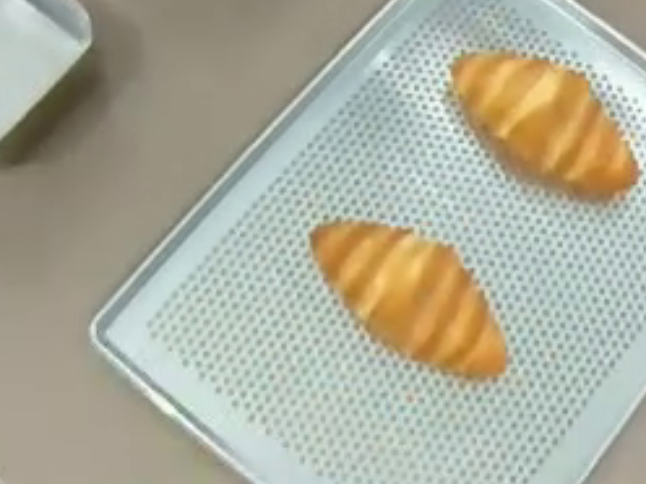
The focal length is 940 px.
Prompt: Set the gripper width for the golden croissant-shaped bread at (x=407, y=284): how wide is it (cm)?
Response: 6.9 cm

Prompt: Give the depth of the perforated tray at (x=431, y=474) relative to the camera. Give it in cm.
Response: 58.5 cm

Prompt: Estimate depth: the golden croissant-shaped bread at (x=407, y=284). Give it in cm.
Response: 57.0 cm

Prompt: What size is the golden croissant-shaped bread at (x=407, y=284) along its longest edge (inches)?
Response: 4.9 in

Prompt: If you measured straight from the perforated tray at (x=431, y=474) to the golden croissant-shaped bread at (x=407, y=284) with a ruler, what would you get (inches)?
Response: 4.8 in

